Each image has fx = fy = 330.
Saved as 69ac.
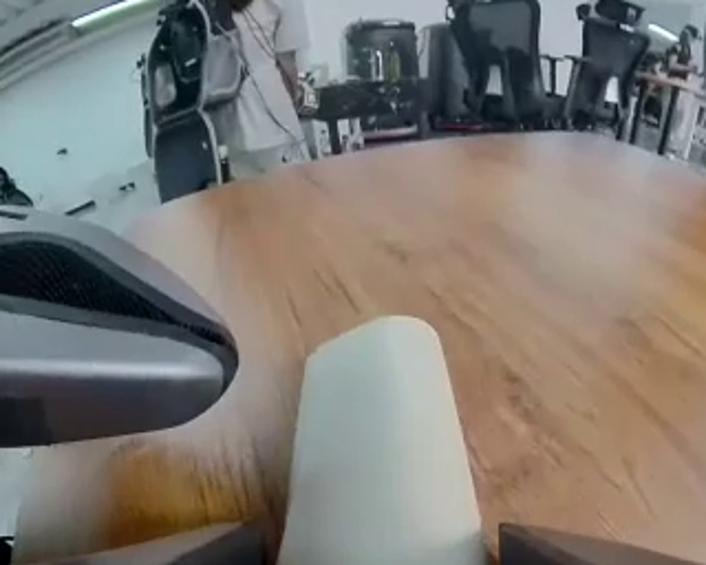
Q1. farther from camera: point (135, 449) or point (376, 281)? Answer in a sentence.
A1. Of the pair point (135, 449) and point (376, 281), the one farther out is point (376, 281).

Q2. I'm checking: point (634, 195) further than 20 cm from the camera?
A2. yes

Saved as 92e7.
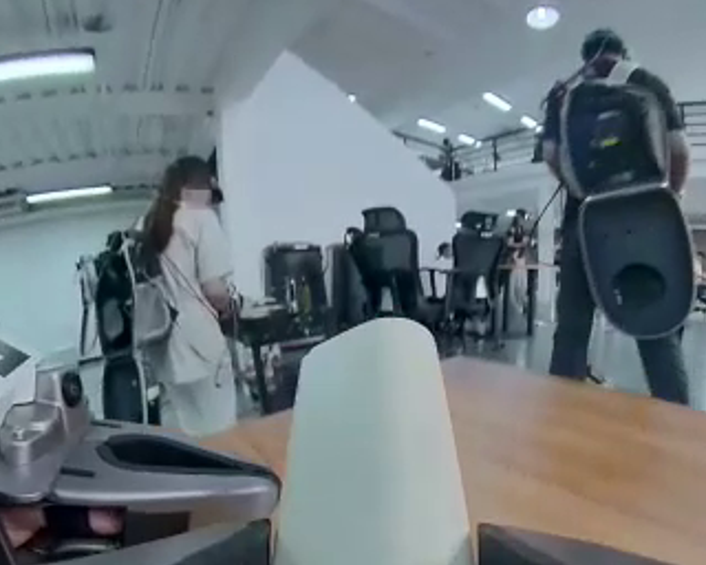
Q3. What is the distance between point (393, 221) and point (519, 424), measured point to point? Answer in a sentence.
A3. Point (519, 424) lies at a distance from point (393, 221) of about 166.5 cm.

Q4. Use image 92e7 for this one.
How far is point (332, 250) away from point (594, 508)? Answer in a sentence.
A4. distance from point (332, 250) to point (594, 508) is roughly 371.3 cm

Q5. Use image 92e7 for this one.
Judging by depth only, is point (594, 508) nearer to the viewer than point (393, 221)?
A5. yes

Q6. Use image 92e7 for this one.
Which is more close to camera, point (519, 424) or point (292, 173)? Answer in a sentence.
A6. Comparing how far point (519, 424) and point (292, 173) are from the camera, the nearer is point (519, 424).

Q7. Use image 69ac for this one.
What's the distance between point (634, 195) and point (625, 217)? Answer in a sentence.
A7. Taking depth into account, point (634, 195) and point (625, 217) are 10.1 cm apart.

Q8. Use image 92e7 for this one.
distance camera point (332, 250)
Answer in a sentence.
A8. Point (332, 250) lies at roughly 390.3 cm from the camera.

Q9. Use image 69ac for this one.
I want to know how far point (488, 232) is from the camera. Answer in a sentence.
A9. Seen from the camera, point (488, 232) lies at a depth of 27.2 cm.

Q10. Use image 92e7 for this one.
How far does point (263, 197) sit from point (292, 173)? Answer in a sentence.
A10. As the crow flies, point (292, 173) to point (263, 197) is 47.0 cm.

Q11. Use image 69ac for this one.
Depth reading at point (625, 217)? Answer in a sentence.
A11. Looking through the camera, point (625, 217) is about 29.3 cm away.

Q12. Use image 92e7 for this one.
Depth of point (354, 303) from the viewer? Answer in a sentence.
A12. The distance between the lens and point (354, 303) is 383.4 cm.

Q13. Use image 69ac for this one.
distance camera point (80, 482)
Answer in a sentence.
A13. The photo places point (80, 482) at a depth of 12.2 cm.

